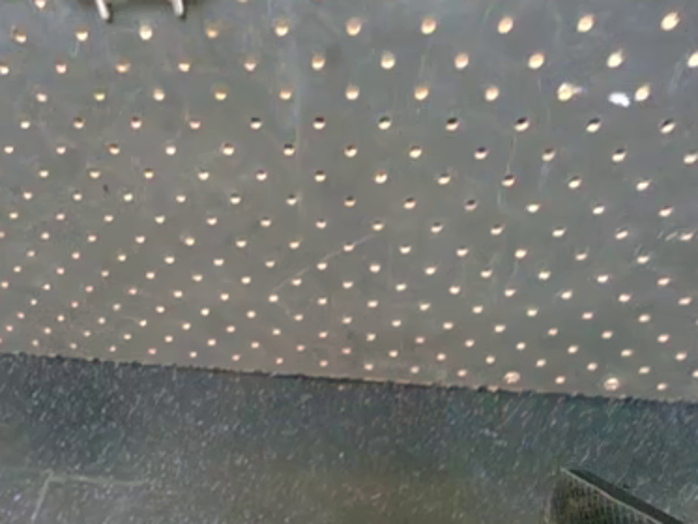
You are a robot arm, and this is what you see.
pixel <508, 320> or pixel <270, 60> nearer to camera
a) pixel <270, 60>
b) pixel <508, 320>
a) pixel <270, 60>
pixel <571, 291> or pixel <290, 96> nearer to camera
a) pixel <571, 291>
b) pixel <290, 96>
b) pixel <290, 96>
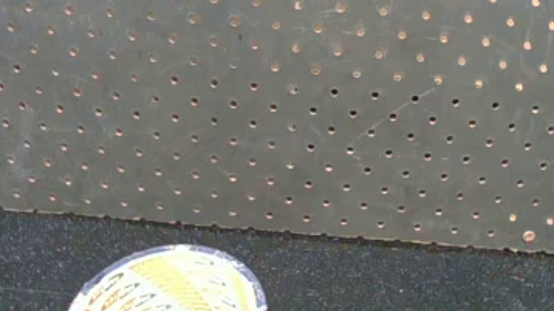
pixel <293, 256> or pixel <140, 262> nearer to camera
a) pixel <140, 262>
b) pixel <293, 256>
a) pixel <140, 262>
